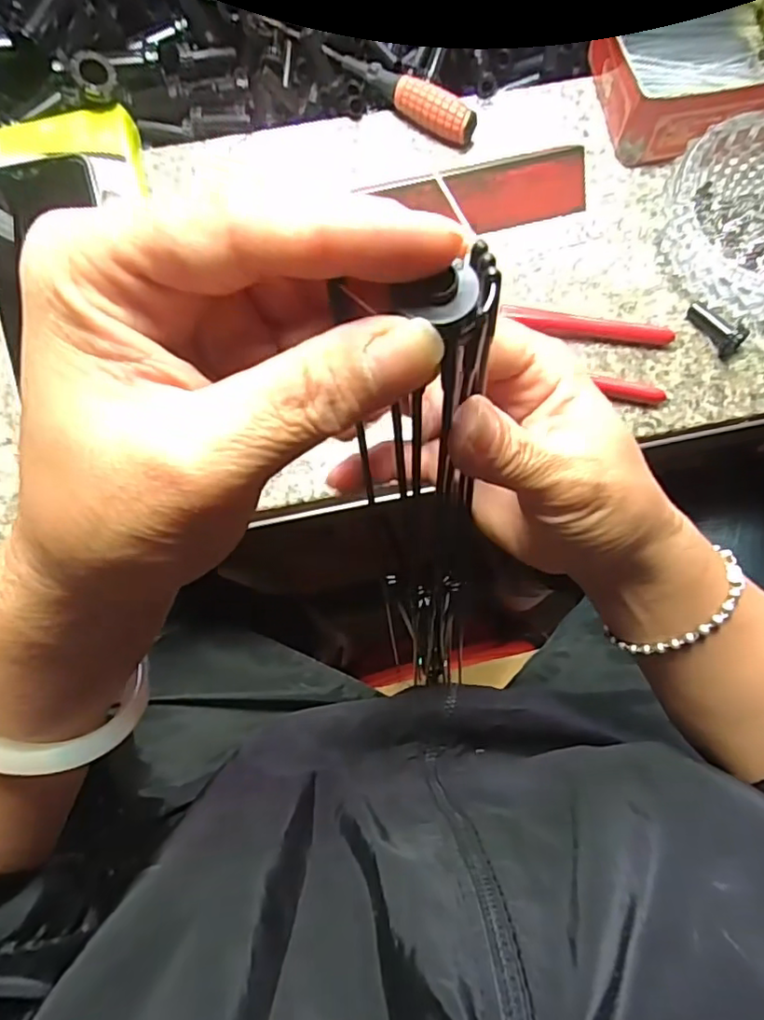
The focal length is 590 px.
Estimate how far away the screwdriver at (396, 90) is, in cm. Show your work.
Edge pixels: (323, 48), (473, 133)
True size across the view: about 11.4 cm
Size in pixels = sqrt((473 - 323)^2 + (133 - 48)^2) = 172 px
Depth = focal length * true size / size in pixels = 590 * 11.4 / 172 = 39.1 cm
